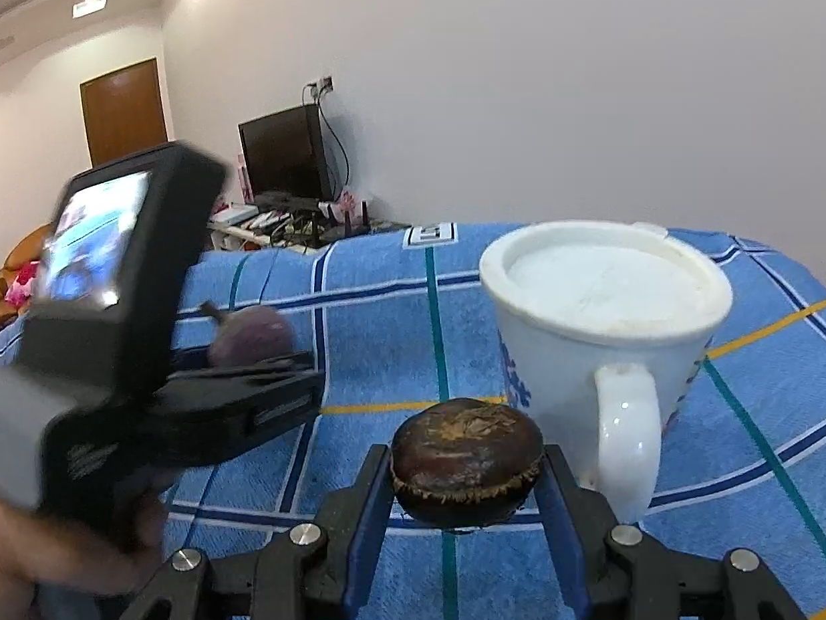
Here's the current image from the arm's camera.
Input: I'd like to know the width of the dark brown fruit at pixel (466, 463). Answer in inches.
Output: ~1.5 in
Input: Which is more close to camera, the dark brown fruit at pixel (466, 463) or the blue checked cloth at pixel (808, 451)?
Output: The dark brown fruit
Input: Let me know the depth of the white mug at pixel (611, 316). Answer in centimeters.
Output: ~12.4 cm
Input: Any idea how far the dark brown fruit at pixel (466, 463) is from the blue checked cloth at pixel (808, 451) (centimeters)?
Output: ~17.1 cm
